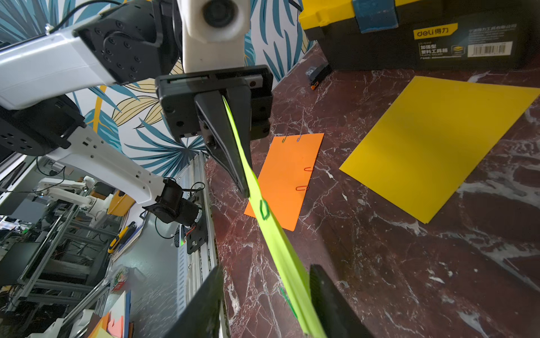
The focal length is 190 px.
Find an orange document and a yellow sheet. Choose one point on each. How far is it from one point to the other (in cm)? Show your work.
Orange document: at (289, 162), depth ≈ 44.4 cm
Yellow sheet: at (447, 120), depth ≈ 28.3 cm
Gap across the image ≈ 22.2 cm
Depth gap = 44.4 - 28.3 = 16.1 cm
Distance = sqrt(gap across the image^2 + depth gap^2) = sqrt(22.2^2 + 16.1^2) = 27.4 cm
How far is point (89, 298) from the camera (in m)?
0.709
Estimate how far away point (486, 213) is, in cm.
21.5
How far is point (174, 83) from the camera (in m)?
0.150
